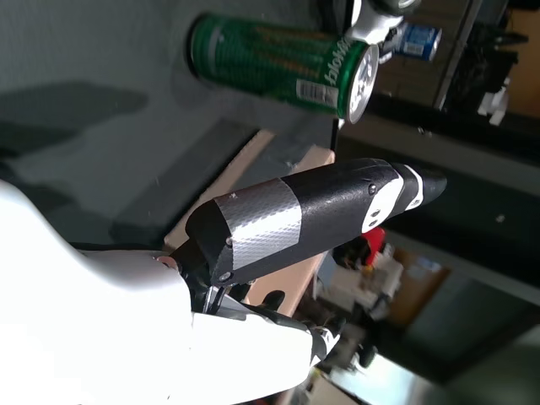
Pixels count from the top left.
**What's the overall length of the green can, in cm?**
approx. 13.6 cm

